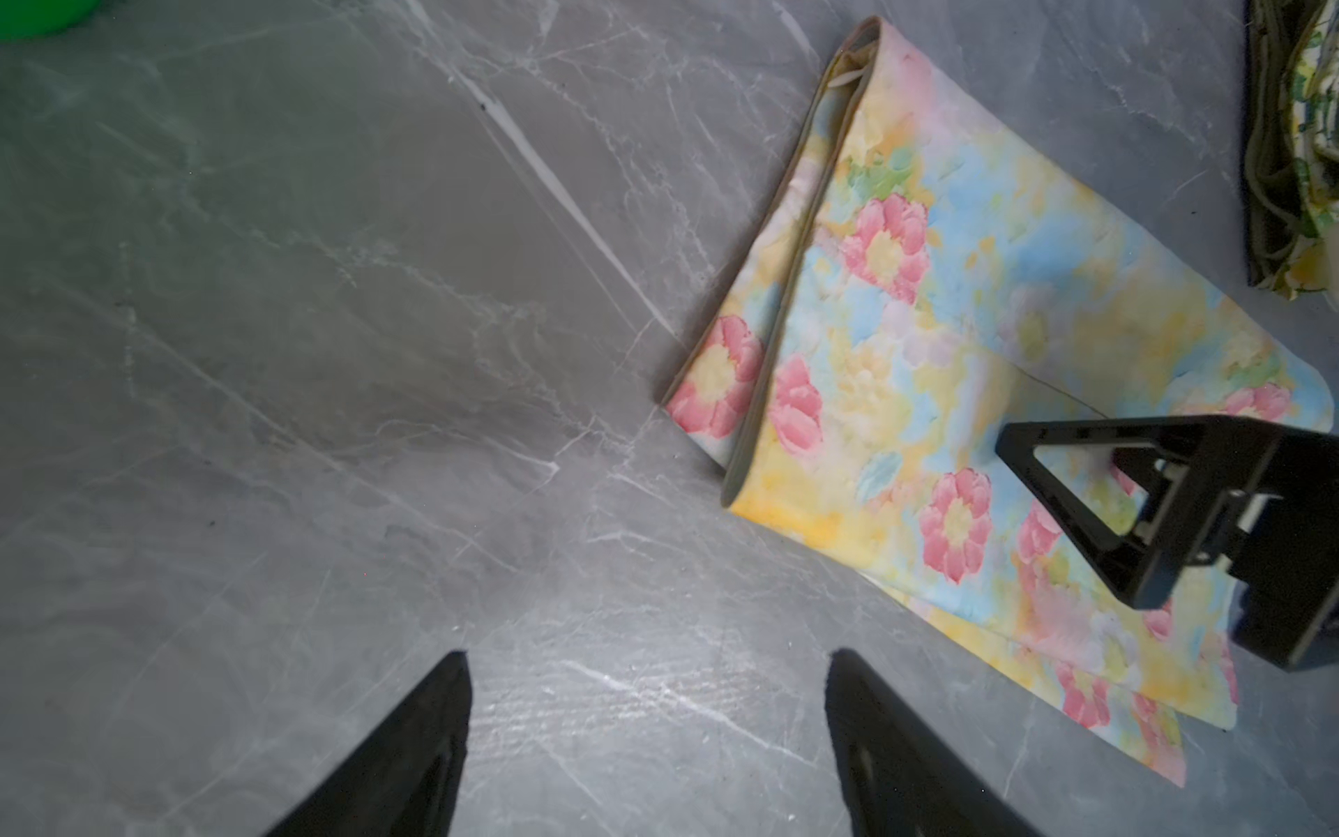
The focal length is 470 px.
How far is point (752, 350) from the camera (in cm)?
19.1
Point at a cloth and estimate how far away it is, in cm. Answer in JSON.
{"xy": [950, 298], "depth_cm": 21.6}
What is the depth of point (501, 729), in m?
0.164
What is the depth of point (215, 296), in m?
0.139
